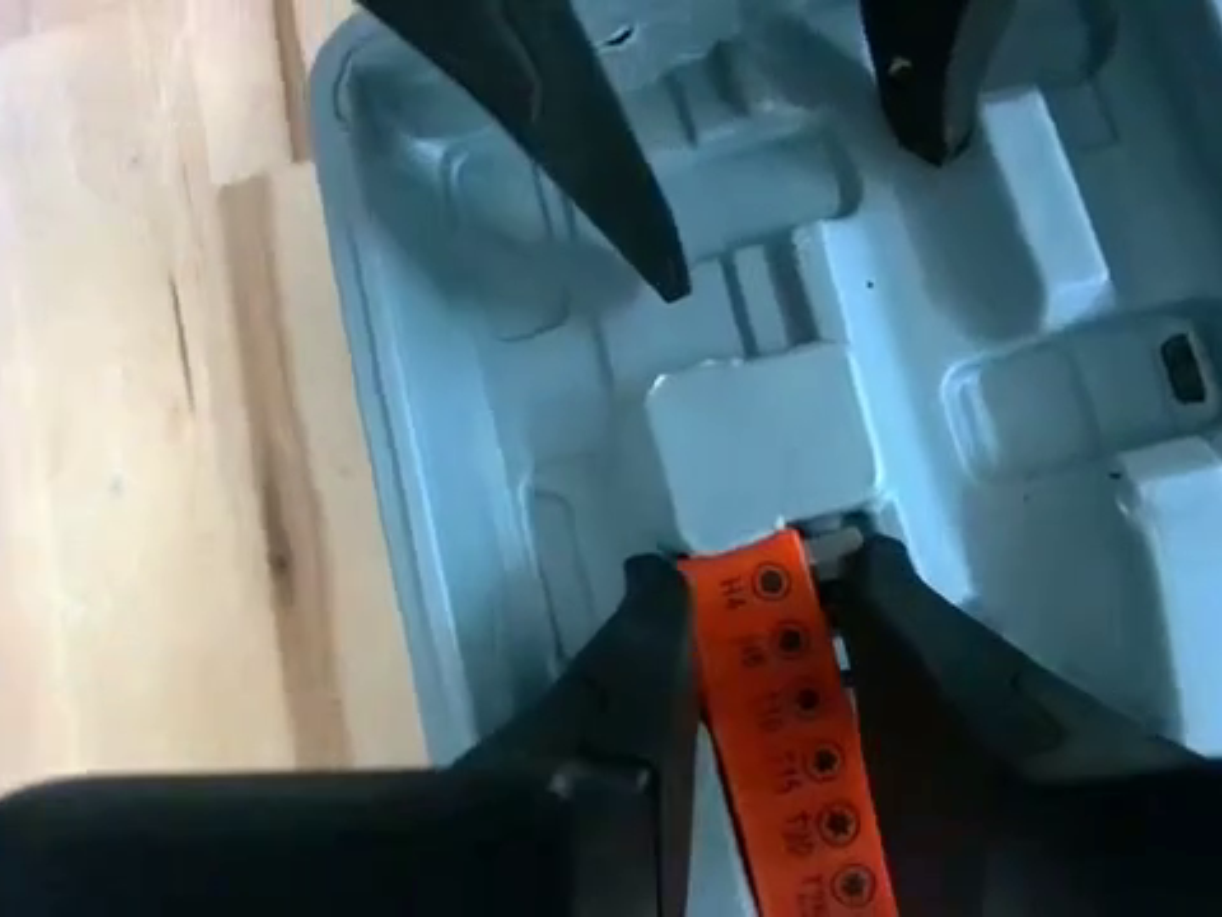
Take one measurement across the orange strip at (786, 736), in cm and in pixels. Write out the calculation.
Physical span ~ 1.4 cm
Endpoints: (722, 754), (853, 719)
Span in the image = sqrt((853 - 722)**2 + (754 - 719)**2) = 136 px
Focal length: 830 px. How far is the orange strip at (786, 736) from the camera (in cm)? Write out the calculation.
Distance from the camera = focal length * physical span / span in the image = 830 * 1.4 / 136 = 8.5 cm
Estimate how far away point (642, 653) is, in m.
0.076
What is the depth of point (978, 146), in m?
0.089
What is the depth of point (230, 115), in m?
0.108
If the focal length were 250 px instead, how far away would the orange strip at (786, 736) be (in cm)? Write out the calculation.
Distance from the camera = focal length * physical span / span in the image = 250 * 1.4 / 136 = 2.6 cm
